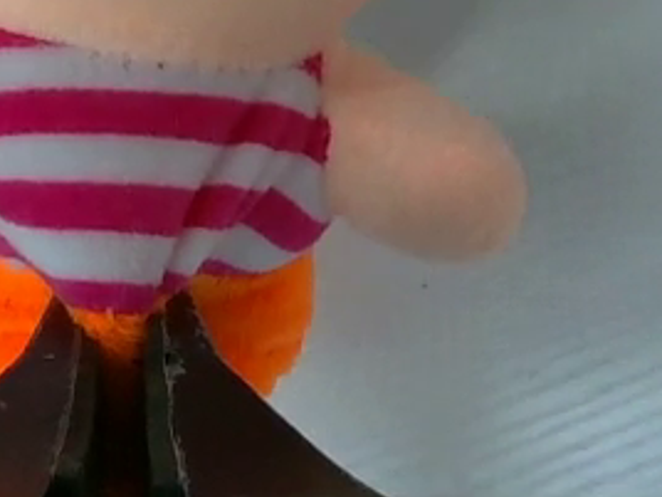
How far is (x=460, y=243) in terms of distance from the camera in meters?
0.138

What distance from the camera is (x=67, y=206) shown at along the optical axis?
11.2cm

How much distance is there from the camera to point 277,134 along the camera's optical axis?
12.2 centimetres

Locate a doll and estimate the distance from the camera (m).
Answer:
(129,157), 0.112 m

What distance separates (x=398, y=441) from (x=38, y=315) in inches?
5.54

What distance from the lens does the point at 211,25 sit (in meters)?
0.110

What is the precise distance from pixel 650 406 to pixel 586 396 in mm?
14

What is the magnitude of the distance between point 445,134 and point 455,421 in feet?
0.432

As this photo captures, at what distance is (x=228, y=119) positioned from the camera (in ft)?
0.380

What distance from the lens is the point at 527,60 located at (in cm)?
24.0

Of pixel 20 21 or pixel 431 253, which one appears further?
pixel 431 253

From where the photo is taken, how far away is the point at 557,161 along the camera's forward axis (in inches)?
9.53

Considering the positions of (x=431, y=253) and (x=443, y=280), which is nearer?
(x=431, y=253)

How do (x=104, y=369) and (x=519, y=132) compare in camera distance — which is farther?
(x=519, y=132)

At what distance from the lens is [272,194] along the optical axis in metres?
0.129

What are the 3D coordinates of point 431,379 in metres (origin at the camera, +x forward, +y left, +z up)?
(0.251, -0.024, -0.032)

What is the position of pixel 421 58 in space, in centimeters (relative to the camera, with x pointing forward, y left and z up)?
(24.3, -2.2, 4.7)

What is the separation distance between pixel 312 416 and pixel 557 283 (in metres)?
0.069
